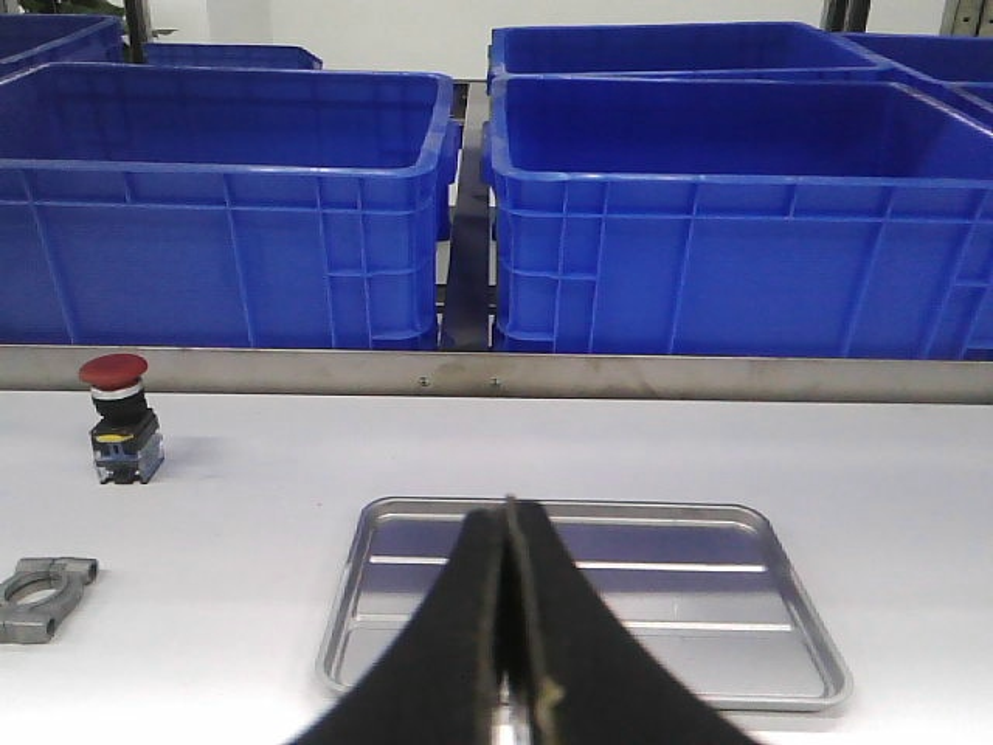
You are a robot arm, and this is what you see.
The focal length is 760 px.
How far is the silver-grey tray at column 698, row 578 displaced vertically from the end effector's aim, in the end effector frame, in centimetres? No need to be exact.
down by 18 centimetres

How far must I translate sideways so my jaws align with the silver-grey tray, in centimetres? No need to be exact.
right by 11 centimetres

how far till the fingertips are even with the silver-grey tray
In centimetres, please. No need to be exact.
24 centimetres

